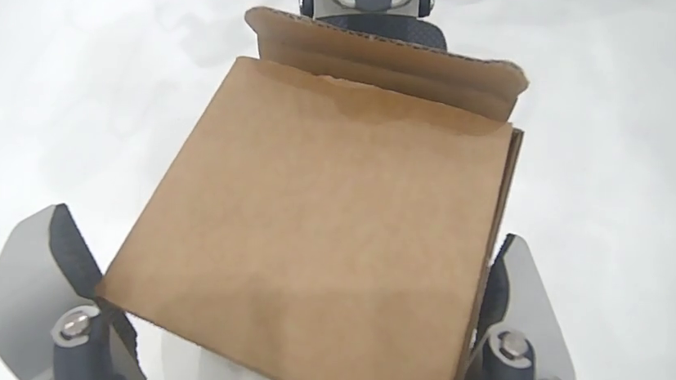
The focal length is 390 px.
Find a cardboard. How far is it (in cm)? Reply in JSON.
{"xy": [319, 230], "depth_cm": 9.2}
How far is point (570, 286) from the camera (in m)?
0.16
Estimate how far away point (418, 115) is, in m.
0.10
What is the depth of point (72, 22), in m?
0.27
